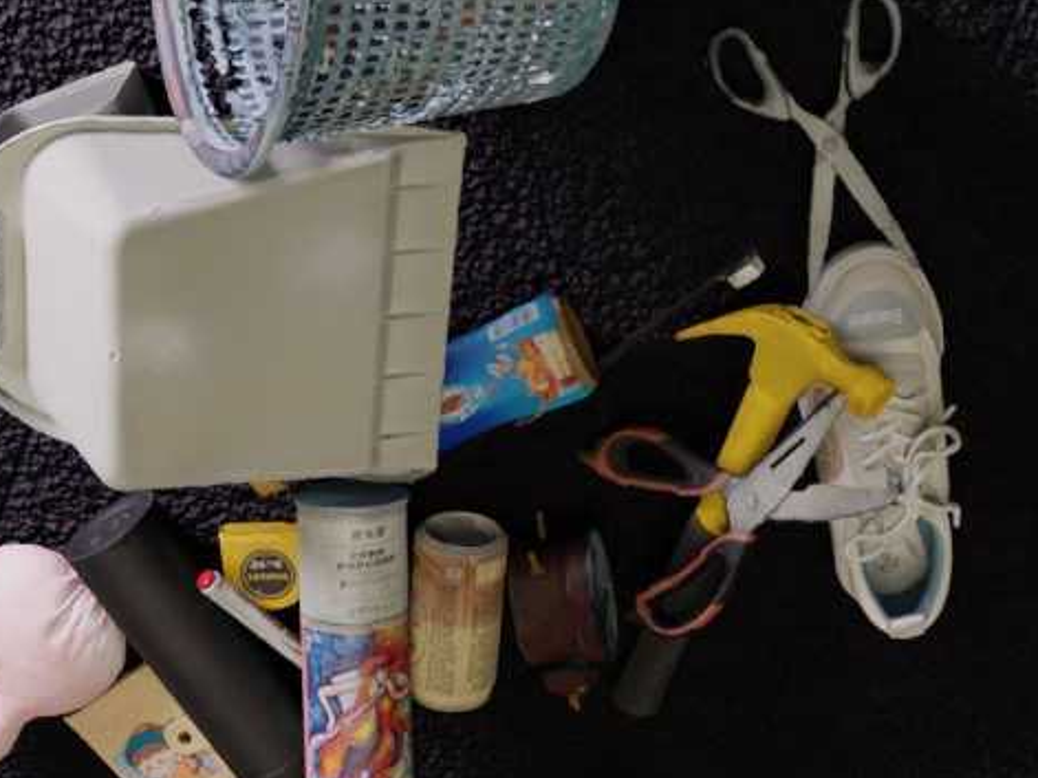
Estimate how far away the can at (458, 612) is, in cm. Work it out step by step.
Edges: (460, 511), (457, 713)
True span across the view: about 12.7 cm
Span in the image = sqrt((460 - 457)^2 + (713 - 511)^2) = 202 px
Focal length: about 2020 px
Distance = focal length * true span / span in the image = 2020 * 12.7 / 202 = 127.0 cm
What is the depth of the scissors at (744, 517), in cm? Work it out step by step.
Edges: (643, 628), (888, 488)
True span across the view: about 16.6 cm
Span in the image = sqrt((888 - 643)^2 + (628 - 488)^2) = 282 px
Distance = focal length * true span / span in the image = 2020 * 16.6 / 282 = 118.9 cm
